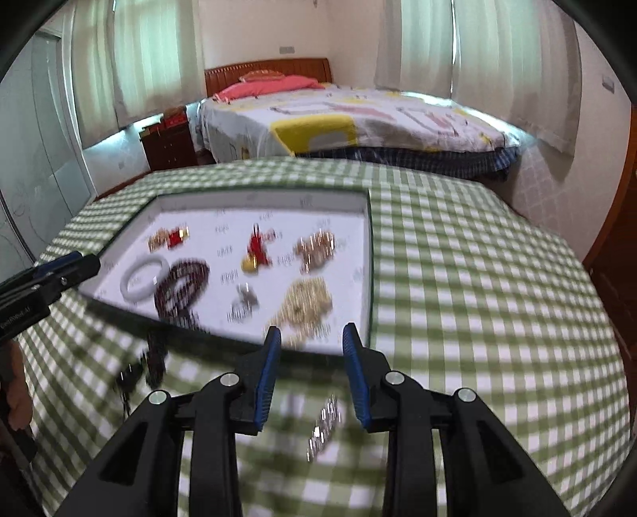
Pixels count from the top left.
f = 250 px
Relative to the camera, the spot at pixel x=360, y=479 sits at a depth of 11 cm.
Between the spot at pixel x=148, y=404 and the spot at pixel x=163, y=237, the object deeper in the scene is the spot at pixel x=163, y=237.
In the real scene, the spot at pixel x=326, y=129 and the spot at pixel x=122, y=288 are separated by 53 cm, point to point.
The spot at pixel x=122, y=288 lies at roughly 22 cm from the camera.
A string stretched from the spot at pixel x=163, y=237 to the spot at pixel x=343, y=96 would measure 119 cm.
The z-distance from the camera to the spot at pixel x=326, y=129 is 51 cm.
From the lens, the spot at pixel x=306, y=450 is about 13 cm away.
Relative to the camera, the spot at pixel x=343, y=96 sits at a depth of 101 cm.
